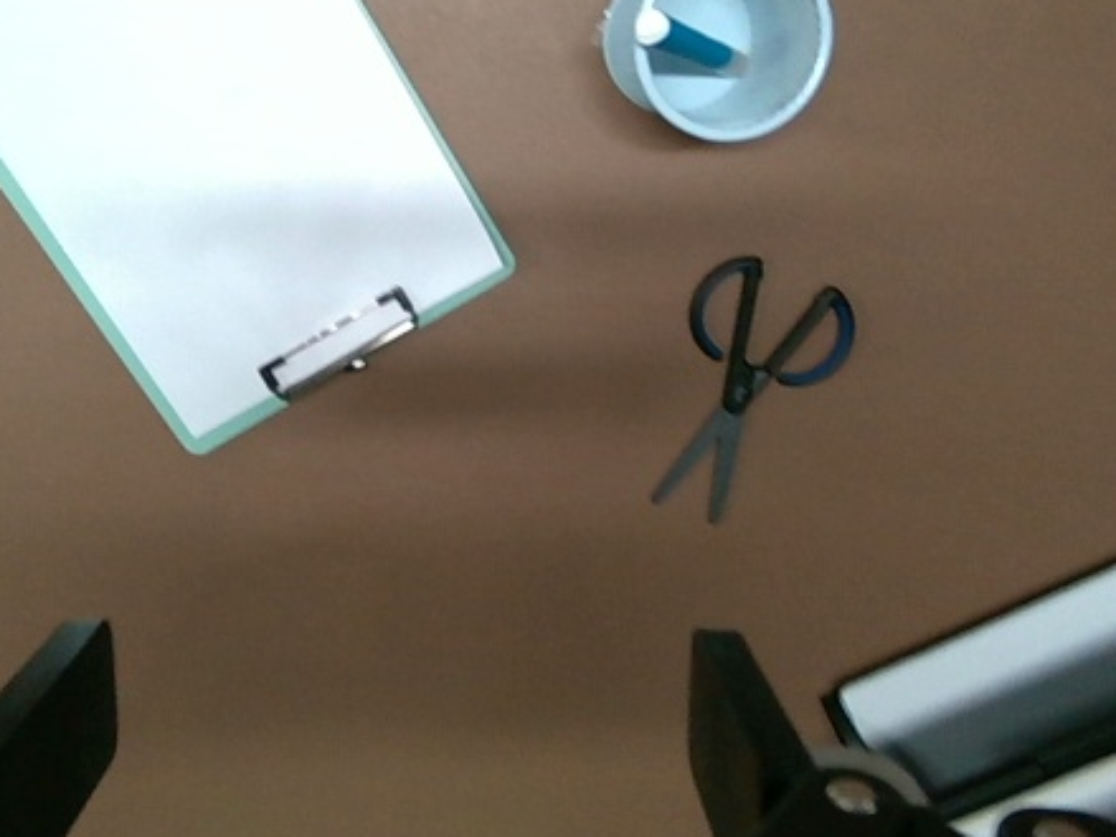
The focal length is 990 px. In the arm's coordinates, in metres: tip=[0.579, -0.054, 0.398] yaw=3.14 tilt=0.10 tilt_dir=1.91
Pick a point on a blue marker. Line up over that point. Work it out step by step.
Blue marker: at (686, 39)
Going straight down, the gripper lands at: (425, 256)
Error right in the picture ≈ 0.124 m
Error up in the picture ≈ 0.113 m
Picture right, in the arm's axes = (cos(yaw), sin(yaw)) = (cos(3.14), sin(3.14)) = (-1.000, 0.002)
Picture up, in the arm's axes = (-sin(yaw), cos(yaw)) = (-0.002, -1.000)
Move = error right × picture right + error up × picture up = 0.124 × (-1.000, 0.002) + 0.113 × (-0.002, -1.000) = (-0.124, -0.113) m
New position = tip + move = (0.579, -0.054) + (-0.124, -0.113) = (0.455, -0.167) m
Distance to move = √((-0.124)² + (-0.113)²) = 0.168 m
Lined up before moving (within 0.02 m)? 0.168 ≥ 0.02, so no
